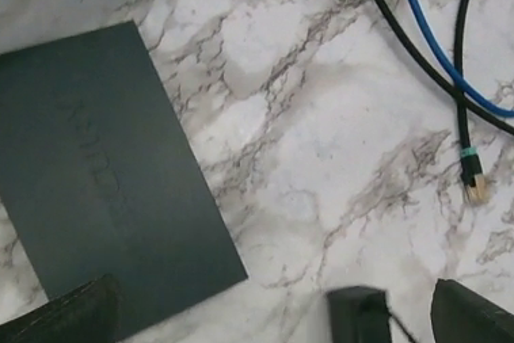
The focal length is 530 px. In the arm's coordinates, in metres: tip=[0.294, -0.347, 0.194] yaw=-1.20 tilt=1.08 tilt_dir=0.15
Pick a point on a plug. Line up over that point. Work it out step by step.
Plug: at (358, 308)
Where the gripper would land: (179, 302)
Error right in the image ~ 0.102 m
Error up in the image ~ -0.002 m
Image right, in the arm's axes = (cos(yaw), sin(yaw)) = (cos(-1.20), sin(-1.20)) = (0.362, -0.932)
Image up, in the arm's axes = (-sin(yaw), cos(yaw)) = (0.932, 0.362)
Move = error right * image right + error up * image up = 0.102 * (0.362, -0.932) + (-0.002) * (0.932, 0.362) = (0.035, -0.096) m
Target = tip + move = (0.294, -0.347) + (0.035, -0.096) = (0.329, -0.443) m
Length of the move = sqrt(0.035**2 + (-0.096)**2) = 0.102 m
Already lined up (within 0.02 m)? 0.102 >= 0.02, so no
